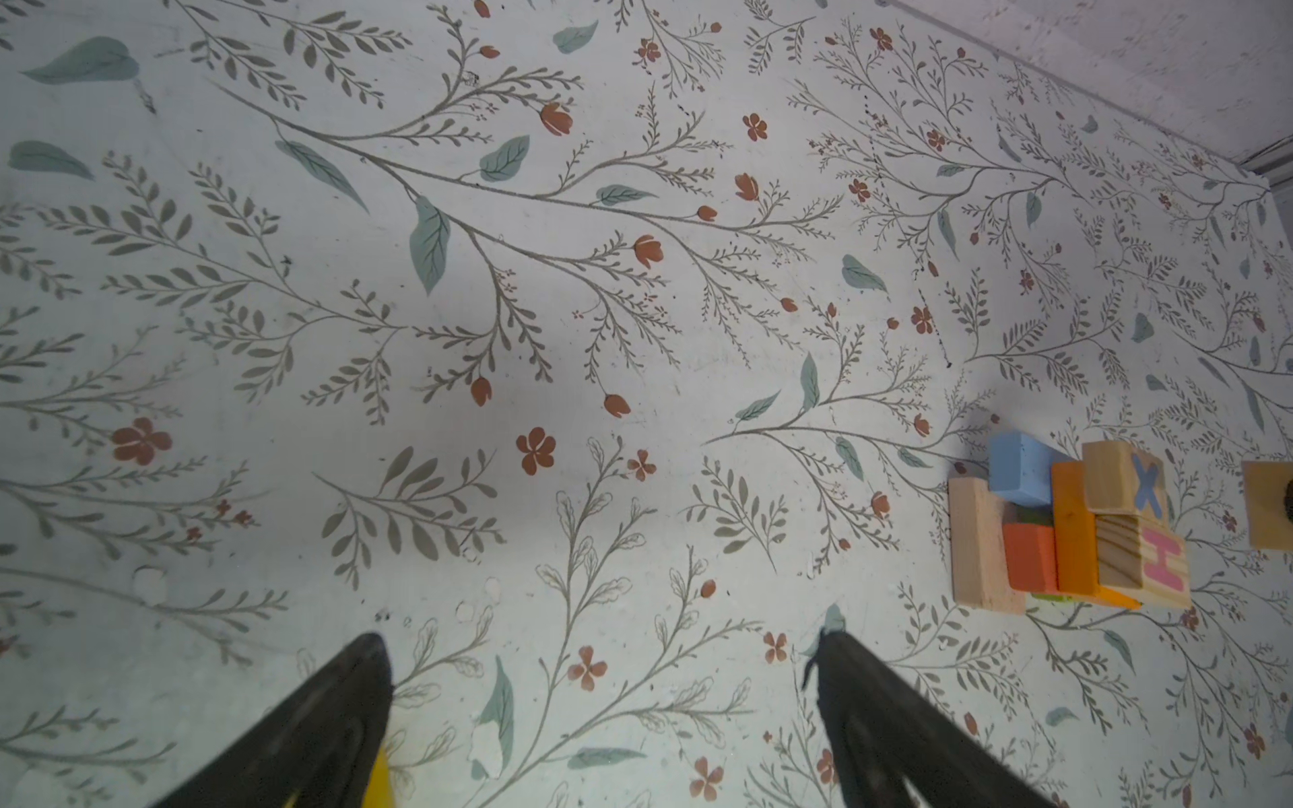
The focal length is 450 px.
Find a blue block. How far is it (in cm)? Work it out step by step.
Pixel: (1021, 458)
Edges: (1007, 500), (1035, 439)
Size in the image = √((1035 − 1007)² + (500 − 439)²) = 67 px
Real size ≈ 3.3 cm
Depth = focal length × real size / size in the image = 450 × 3.3 / 67 = 22.2 cm
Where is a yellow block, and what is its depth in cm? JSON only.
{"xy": [1075, 520], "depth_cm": 21.1}
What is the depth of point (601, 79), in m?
0.235
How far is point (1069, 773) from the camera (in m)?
0.227
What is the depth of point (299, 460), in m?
0.159
